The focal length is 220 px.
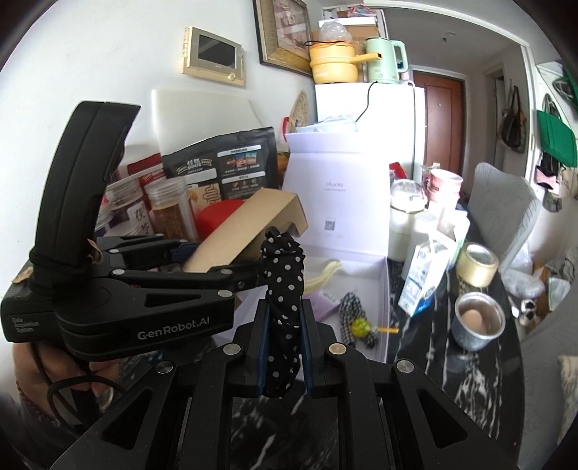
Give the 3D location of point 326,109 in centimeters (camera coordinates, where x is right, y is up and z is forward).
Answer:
(19.6, 63.8, 88.0)

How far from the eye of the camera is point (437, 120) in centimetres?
252.0

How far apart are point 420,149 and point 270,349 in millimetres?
1042

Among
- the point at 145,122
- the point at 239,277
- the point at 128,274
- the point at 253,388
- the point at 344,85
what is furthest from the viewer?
the point at 344,85

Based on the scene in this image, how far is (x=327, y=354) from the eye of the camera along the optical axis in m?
0.07

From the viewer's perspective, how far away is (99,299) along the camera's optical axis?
65 millimetres

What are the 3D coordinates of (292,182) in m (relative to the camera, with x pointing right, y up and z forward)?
(0.017, 0.136, 0.459)

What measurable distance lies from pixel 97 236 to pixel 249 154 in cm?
30.9

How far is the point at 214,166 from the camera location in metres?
0.40

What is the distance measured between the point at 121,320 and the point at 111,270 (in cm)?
4.7

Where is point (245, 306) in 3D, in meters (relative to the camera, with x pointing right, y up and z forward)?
(-0.064, -0.098, 0.356)

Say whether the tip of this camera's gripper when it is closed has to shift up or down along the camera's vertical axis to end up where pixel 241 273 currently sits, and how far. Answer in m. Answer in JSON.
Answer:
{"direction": "up", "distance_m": 0.020}

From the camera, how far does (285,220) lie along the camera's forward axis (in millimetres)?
168

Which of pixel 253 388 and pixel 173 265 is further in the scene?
pixel 173 265

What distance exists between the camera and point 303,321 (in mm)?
95

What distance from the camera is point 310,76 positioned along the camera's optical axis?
921 mm

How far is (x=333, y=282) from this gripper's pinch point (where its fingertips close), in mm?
288

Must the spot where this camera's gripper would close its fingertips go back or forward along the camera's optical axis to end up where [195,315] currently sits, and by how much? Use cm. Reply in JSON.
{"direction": "back", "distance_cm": 4.4}

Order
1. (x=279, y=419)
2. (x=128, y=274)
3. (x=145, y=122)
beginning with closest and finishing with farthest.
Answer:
(x=128, y=274) < (x=279, y=419) < (x=145, y=122)

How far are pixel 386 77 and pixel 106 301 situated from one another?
1106mm

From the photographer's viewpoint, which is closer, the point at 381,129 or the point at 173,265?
the point at 173,265

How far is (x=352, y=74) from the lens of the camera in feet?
2.44

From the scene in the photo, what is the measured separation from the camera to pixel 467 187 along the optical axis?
2.47 metres

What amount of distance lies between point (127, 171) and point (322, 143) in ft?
1.34

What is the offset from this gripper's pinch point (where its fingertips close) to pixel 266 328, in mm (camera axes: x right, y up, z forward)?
(-9, 2, -38)

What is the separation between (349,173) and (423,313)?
0.30 meters

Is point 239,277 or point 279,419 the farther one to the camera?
point 279,419
